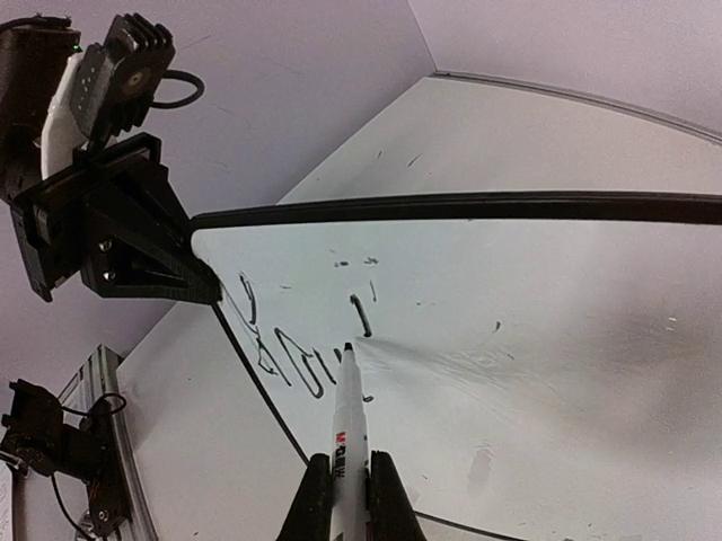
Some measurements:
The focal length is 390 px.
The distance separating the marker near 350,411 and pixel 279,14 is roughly 21.5 in.
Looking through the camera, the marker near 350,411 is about 4.5 in away.
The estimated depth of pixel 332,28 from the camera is 20.2 in.
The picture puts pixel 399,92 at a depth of 24.7 in.
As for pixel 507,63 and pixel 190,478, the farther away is pixel 507,63.
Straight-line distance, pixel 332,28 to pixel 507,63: 10.8 in.
